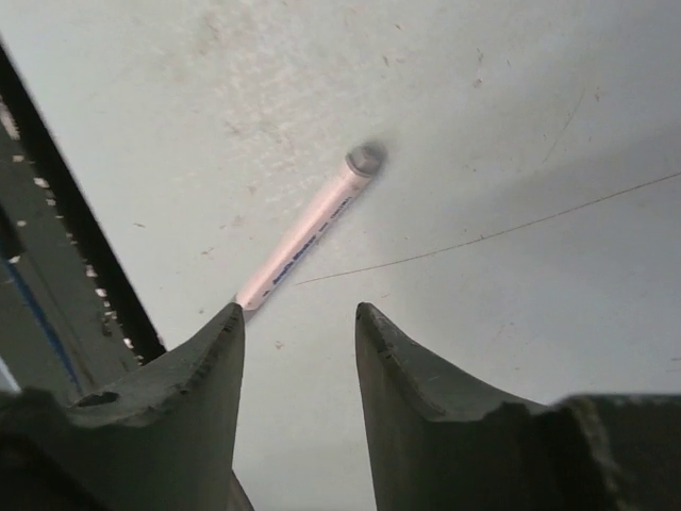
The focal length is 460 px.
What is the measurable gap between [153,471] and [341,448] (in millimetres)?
198

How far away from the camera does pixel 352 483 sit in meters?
0.250

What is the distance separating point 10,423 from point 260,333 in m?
0.196

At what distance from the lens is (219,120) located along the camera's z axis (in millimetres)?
192

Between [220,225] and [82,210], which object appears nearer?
[220,225]

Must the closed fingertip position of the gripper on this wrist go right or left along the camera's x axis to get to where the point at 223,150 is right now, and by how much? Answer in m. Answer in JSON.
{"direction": "left", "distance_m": 0.037}

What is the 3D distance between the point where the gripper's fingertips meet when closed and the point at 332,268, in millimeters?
57

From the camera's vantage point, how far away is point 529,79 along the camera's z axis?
157mm

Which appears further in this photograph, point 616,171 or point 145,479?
point 616,171

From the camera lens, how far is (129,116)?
20.4 cm

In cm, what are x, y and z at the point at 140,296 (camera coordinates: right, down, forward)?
(-11.0, 2.3, 24.3)

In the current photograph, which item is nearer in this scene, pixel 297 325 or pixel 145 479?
pixel 145 479

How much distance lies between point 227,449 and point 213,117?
137 mm

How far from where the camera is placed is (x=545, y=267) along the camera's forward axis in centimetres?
17.9

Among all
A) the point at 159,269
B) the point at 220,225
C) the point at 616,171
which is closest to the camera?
the point at 616,171

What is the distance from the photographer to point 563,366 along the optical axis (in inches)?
7.54

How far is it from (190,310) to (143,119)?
98mm

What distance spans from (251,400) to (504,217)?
0.530ft

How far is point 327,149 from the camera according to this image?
0.185 m

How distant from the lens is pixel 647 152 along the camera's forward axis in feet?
0.513

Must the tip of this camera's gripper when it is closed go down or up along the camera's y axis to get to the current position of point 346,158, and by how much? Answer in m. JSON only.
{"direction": "up", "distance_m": 0.056}

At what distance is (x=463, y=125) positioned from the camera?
0.550 feet

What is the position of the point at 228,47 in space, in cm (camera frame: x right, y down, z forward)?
(-4.5, -8.3, 18.0)

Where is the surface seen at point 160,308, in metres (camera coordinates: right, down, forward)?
(-0.099, 0.029, 0.242)

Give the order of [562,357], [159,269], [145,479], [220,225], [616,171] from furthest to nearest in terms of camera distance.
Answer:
[159,269] → [220,225] → [562,357] → [616,171] → [145,479]

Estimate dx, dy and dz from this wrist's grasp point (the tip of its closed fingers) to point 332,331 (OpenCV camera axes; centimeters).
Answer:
(1.0, 1.8, 6.7)

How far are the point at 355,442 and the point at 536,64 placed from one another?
18.8 cm
